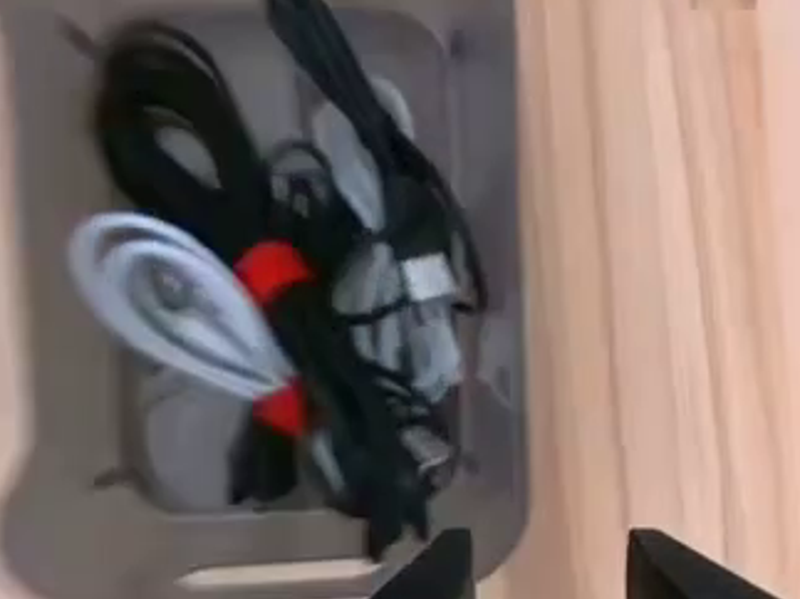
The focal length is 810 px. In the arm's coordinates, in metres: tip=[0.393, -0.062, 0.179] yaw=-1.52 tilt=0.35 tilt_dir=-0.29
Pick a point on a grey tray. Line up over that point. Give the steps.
Grey tray: at (48, 528)
Where the gripper would land: (457, 455)
Error right in the image ≈ -0.142 m
Error up in the image ≈ -0.025 m
Image right, in the arm's axes = (cos(yaw), sin(yaw)) = (cos(-1.52), sin(-1.52)) = (0.051, -0.999)
Image up, in the arm's axes = (-sin(yaw), cos(yaw)) = (0.999, 0.051)
Move = error right × image right + error up × image up = -0.142 × (0.051, -0.999) + (-0.025) × (0.999, 0.051) = (-0.032, 0.141) m
New position = tip + move = (0.393, -0.062) + (-0.032, 0.141) = (0.361, 0.079) m
Distance to move = √((-0.032)² + 0.141²) = 0.145 m
Lined up to begin with (within 0.02 m)? 0.145 ≥ 0.02, so no
